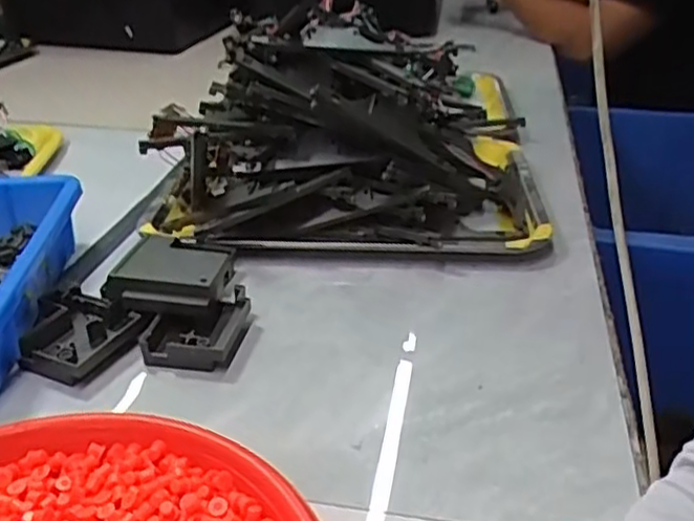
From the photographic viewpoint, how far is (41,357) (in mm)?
458

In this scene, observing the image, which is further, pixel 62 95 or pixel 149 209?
pixel 62 95

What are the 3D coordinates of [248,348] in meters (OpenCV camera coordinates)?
(-0.067, 0.060, 0.491)

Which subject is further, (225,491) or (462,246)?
(462,246)

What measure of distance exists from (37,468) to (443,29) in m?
1.185

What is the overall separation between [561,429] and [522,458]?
1.45 inches

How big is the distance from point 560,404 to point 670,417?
0.476 metres

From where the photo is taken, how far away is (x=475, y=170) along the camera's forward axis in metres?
0.662

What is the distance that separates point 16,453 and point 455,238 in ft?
1.188

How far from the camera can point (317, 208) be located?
0.602 meters

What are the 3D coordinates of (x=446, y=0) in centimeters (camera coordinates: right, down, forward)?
(22.0, -57.6, 160.6)

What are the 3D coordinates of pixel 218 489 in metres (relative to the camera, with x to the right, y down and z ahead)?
(-0.063, 0.112, 0.352)

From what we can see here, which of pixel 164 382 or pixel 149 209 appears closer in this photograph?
pixel 164 382

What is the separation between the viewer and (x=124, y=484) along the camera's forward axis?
1.157 feet

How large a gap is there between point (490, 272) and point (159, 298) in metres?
0.254

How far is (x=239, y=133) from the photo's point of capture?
0.620 metres

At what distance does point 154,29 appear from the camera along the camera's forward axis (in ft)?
3.927

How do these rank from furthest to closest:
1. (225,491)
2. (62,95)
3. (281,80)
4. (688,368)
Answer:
1. (62,95)
2. (688,368)
3. (281,80)
4. (225,491)

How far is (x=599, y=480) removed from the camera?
38.5cm

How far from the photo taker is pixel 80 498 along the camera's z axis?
1.144ft

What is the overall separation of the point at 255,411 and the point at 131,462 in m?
0.086

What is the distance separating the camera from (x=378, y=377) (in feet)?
1.505

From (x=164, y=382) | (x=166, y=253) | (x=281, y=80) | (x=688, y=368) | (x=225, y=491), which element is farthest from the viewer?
(x=688, y=368)
